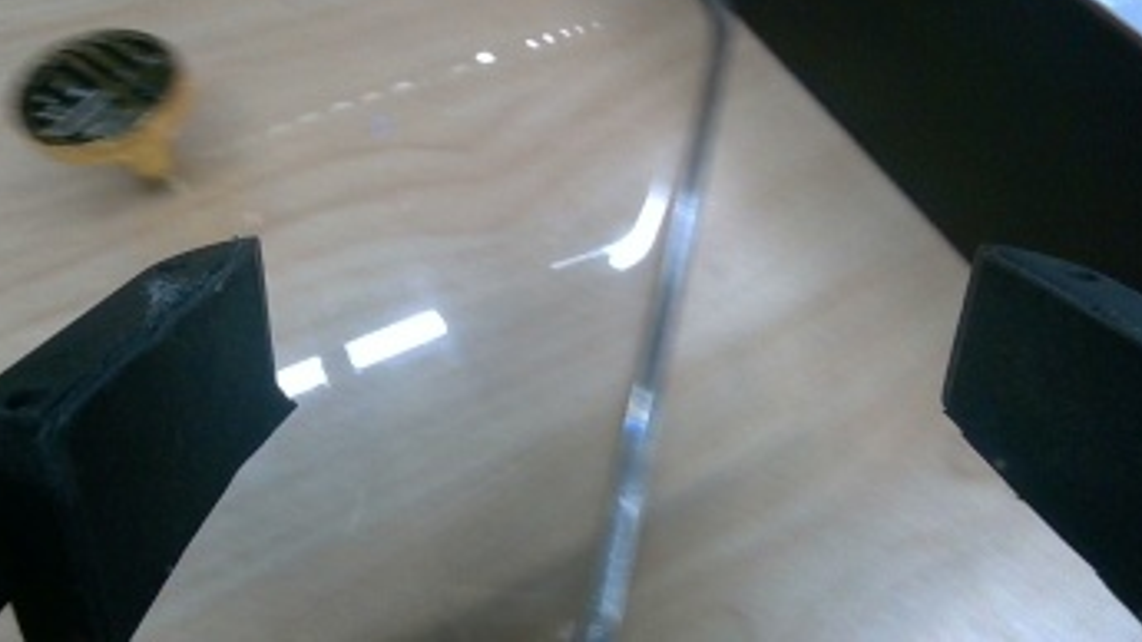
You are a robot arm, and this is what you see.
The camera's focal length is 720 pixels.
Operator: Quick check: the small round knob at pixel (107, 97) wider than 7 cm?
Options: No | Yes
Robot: No
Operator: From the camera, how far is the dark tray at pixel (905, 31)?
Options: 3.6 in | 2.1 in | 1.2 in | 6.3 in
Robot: 6.3 in
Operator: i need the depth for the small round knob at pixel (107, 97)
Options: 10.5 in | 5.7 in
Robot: 5.7 in
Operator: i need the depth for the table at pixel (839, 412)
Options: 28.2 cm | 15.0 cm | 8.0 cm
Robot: 15.0 cm
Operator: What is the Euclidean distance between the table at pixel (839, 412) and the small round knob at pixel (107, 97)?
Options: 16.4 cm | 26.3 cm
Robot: 16.4 cm
